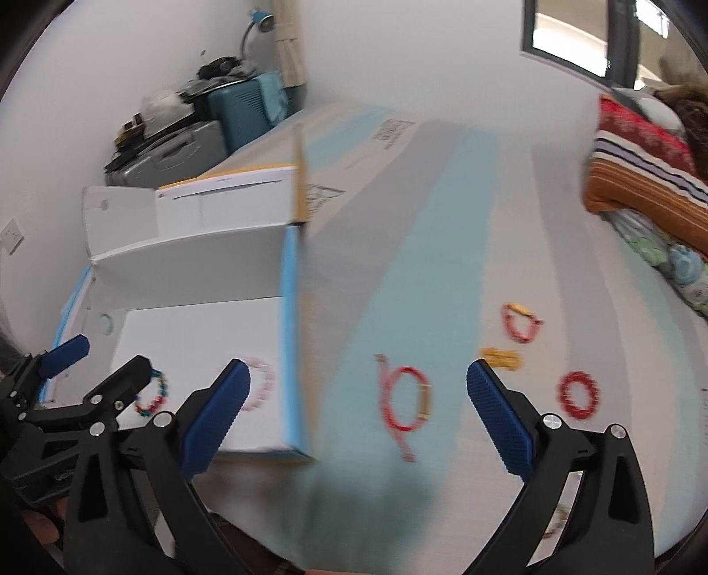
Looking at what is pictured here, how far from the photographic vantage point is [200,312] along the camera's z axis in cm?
34.6

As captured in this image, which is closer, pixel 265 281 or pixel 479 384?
pixel 479 384

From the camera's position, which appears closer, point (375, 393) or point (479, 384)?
point (479, 384)

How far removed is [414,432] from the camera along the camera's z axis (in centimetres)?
25.1

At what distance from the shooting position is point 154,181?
0.620 meters

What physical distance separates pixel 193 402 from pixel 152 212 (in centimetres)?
56.5

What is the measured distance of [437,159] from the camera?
28.73 inches

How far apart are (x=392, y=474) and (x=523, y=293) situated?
1.075 feet

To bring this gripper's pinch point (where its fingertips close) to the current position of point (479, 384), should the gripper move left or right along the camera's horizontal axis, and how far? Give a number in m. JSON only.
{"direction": "right", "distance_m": 0.046}

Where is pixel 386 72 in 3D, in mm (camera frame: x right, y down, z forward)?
(109, -924, 895)

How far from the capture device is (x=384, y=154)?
750mm

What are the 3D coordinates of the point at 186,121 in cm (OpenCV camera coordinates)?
(-64.6, -61.7, 71.0)

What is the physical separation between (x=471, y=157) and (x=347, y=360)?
76.0cm

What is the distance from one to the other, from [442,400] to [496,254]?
299 millimetres

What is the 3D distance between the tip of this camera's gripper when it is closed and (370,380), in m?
0.173

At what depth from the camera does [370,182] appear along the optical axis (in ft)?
2.037

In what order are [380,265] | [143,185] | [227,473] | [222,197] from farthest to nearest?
[143,185], [222,197], [380,265], [227,473]

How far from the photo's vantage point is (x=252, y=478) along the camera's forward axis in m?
0.213

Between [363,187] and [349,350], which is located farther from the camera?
[363,187]

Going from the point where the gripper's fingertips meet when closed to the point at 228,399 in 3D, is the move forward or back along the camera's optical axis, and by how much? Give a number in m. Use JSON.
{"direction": "back", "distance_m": 0.043}

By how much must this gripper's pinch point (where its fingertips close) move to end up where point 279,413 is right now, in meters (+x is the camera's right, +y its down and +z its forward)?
(-0.089, 0.099, 0.133)

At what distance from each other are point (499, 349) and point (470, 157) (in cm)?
68.0

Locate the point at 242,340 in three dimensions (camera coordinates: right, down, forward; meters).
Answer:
(-0.152, 0.067, 0.320)

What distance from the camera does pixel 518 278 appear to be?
405mm

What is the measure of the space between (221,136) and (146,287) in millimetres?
785

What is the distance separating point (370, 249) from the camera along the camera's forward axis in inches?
17.44

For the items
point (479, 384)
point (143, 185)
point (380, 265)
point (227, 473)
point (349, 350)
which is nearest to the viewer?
point (479, 384)
